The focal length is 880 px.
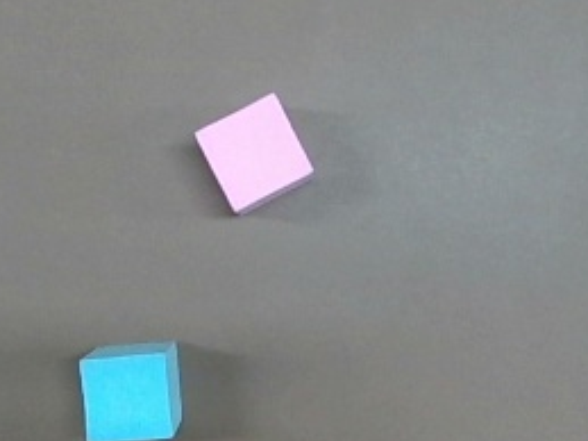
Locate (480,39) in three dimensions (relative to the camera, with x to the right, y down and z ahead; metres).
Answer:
(0.134, -0.130, 0.642)

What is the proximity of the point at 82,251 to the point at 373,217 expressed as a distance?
0.707ft

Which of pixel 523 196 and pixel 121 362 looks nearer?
pixel 121 362

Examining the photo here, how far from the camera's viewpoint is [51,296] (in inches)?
25.60

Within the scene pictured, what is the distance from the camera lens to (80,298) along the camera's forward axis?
65.0 cm

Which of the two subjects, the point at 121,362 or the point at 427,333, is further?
the point at 427,333

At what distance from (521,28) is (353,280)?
21.8cm

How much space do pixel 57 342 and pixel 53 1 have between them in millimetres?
250

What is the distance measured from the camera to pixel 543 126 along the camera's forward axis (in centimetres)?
64.0

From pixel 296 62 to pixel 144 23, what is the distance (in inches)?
4.51

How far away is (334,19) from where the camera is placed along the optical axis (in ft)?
2.117

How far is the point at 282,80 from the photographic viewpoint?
0.646 metres

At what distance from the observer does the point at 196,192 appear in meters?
0.648

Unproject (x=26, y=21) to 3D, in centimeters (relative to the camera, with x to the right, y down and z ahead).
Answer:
(-19.6, -14.5, 65.2)

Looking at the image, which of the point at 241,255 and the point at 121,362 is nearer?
the point at 121,362

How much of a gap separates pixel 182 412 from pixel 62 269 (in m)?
0.139

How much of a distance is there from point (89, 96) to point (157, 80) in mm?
52

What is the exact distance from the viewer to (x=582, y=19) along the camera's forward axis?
640 millimetres

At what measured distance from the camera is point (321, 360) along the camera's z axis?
64.4cm

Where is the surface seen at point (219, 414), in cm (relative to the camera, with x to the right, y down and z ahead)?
(-5.6, 14.4, 64.6)

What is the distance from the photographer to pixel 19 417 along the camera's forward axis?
2.133 ft
